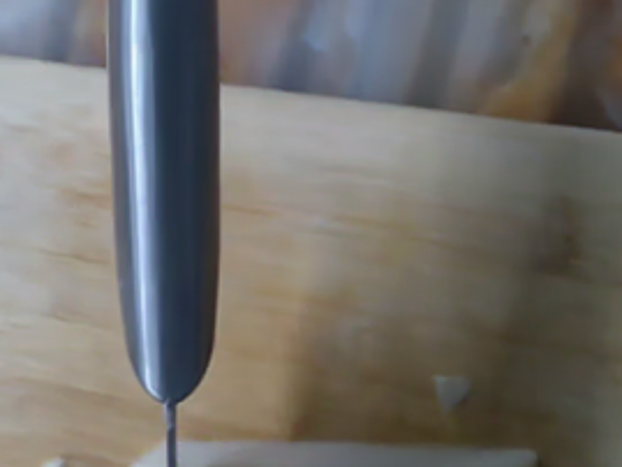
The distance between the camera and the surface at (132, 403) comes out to 0.31 meters.
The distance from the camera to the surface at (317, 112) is 0.29 meters.
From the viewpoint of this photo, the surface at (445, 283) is 0.29 meters away.
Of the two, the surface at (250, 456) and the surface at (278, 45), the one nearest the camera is the surface at (250, 456).
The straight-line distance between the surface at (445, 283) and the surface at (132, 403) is 0.10 meters.
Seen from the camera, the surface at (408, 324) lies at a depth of 0.29 meters.
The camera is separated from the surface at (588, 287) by 0.28 meters.
